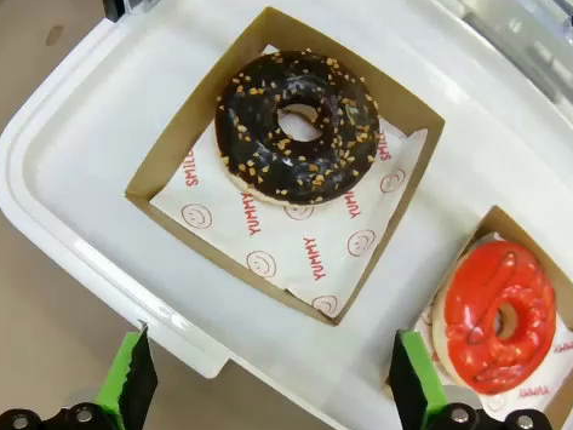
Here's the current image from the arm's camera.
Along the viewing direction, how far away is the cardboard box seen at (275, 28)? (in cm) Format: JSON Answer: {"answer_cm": 24.7}
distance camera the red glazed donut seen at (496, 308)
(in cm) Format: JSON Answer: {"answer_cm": 22.3}
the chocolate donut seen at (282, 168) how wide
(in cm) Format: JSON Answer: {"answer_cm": 8.8}
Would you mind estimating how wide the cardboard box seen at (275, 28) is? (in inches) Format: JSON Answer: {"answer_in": 5.2}
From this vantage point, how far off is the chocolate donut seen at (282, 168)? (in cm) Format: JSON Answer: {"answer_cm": 22.0}
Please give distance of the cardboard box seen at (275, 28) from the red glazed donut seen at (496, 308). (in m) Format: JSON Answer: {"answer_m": 0.209}
